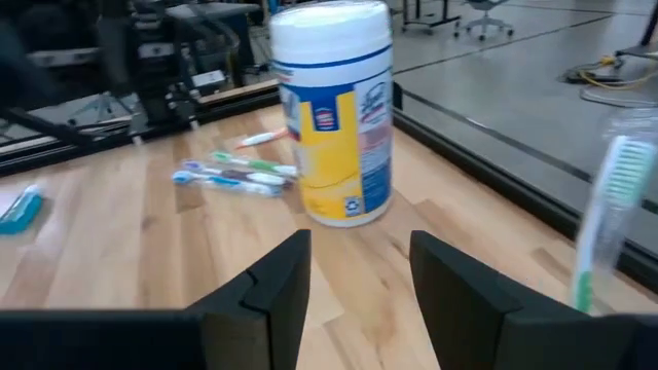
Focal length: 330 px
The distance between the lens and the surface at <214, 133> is 0.63 m.
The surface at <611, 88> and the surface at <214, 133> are 3.19 m apart.
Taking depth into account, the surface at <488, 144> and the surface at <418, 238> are 2.29 m apart.
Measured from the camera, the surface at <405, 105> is 2.80 m away.
